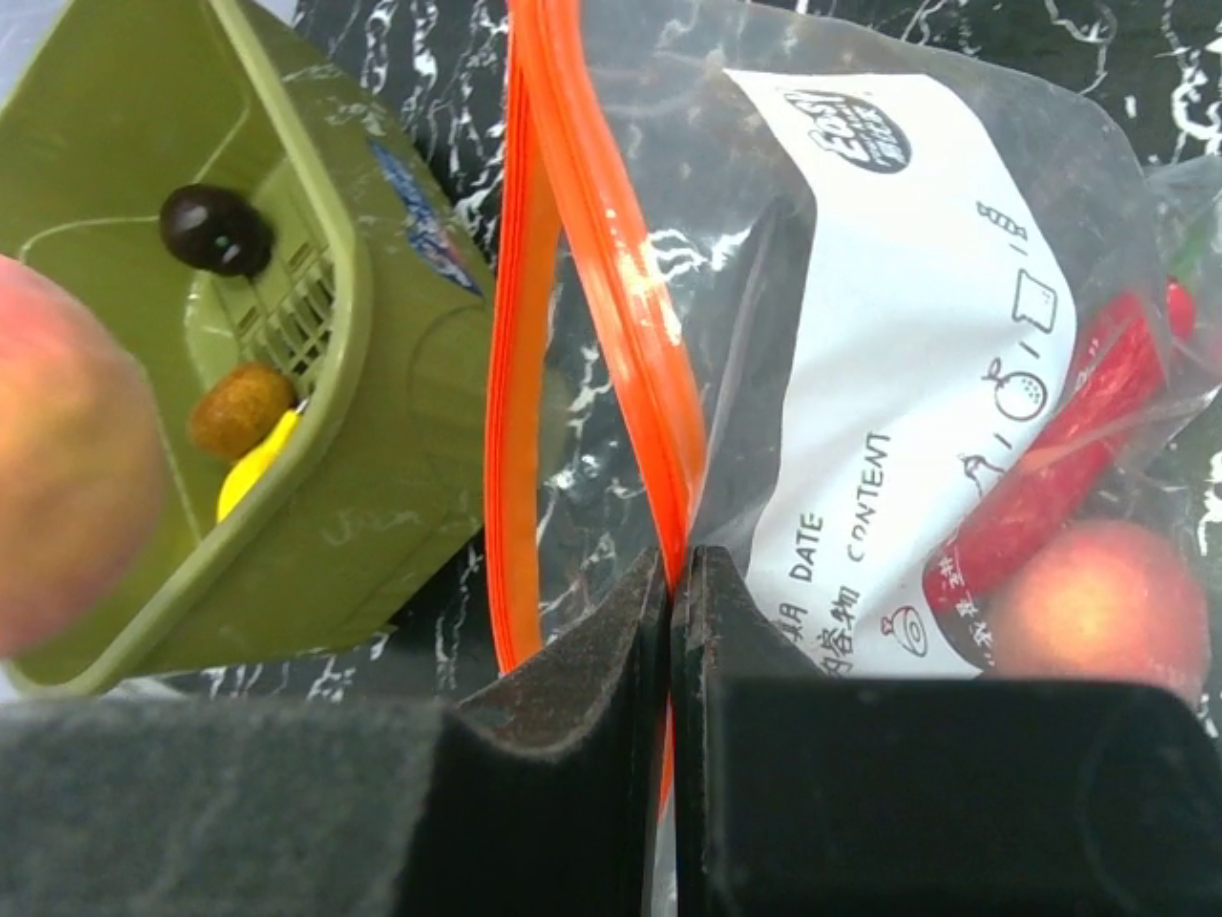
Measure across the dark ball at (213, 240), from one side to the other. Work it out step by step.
Physical size: about 5.7 cm
Edges: (205, 269), (230, 189)
Apparent size = sqrt((230 - 205)^2 + (269 - 189)^2) = 84 px
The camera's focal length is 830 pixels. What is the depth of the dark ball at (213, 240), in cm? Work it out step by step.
Distance = focal length * physical size / apparent size = 830 * 5.7 / 84 = 56.3 cm
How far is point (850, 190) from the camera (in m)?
0.15
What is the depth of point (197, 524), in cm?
51.6
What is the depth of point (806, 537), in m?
0.14
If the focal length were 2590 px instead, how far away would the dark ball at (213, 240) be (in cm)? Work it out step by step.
Distance = focal length * physical size / apparent size = 2590 * 5.7 / 84 = 175.8 cm
